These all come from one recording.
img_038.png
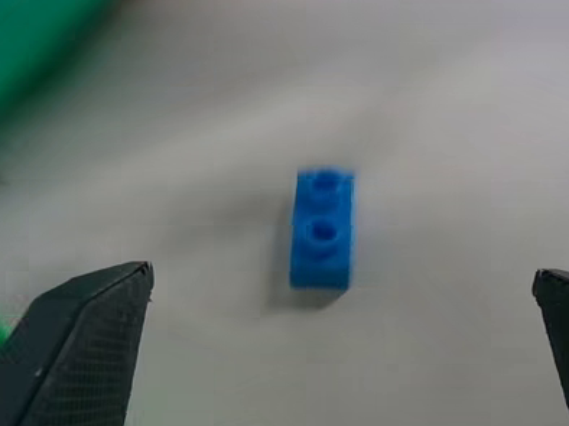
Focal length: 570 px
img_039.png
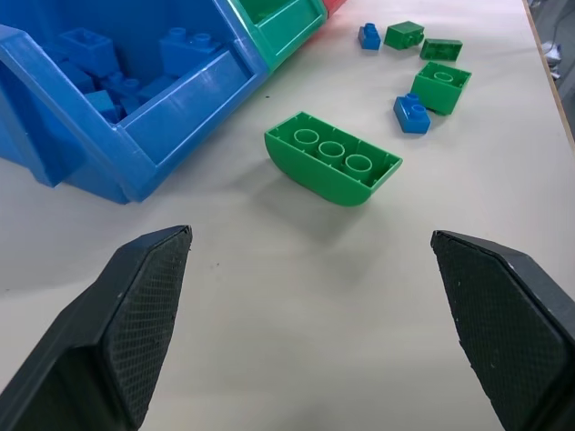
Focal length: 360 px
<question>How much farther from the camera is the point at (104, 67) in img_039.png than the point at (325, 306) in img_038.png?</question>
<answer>7.0 centimeters</answer>
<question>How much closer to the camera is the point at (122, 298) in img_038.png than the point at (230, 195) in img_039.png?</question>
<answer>10.1 centimeters</answer>
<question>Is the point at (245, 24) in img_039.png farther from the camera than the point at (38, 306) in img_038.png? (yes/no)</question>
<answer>Yes</answer>
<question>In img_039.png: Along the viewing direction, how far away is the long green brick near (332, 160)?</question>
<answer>~17.7 centimeters</answer>
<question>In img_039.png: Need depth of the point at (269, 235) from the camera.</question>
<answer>~17.0 centimeters</answer>
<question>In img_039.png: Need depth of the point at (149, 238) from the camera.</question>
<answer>~8.4 centimeters</answer>
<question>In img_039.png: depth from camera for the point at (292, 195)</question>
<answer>~19.0 centimeters</answer>
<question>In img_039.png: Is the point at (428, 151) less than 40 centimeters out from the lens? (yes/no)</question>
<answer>Yes</answer>
